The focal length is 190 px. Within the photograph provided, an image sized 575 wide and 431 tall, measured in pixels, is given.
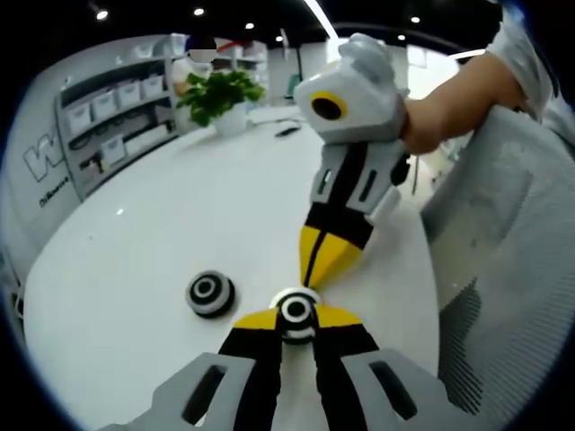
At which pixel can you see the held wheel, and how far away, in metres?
[296, 312], 0.122 metres

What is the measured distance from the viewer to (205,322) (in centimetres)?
13.3

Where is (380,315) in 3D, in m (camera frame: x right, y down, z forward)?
(0.069, 0.075, 0.127)

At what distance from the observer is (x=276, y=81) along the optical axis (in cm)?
399.1

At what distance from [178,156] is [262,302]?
658 millimetres

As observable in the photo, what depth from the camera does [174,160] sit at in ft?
1.80

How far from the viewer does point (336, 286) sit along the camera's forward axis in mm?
154

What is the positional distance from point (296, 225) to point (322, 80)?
0.16m

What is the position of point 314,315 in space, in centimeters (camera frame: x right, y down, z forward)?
(1.2, 5.4, 10.1)

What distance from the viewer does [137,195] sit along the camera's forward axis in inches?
14.46

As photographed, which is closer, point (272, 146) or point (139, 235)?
point (139, 235)

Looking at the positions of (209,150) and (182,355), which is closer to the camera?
(182,355)

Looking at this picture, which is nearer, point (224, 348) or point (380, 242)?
point (224, 348)

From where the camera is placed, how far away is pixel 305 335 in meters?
0.11

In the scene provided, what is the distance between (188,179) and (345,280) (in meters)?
0.39

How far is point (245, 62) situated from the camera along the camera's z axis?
292.0 cm

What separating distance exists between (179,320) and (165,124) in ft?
9.26

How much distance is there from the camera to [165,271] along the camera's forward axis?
0.18 metres
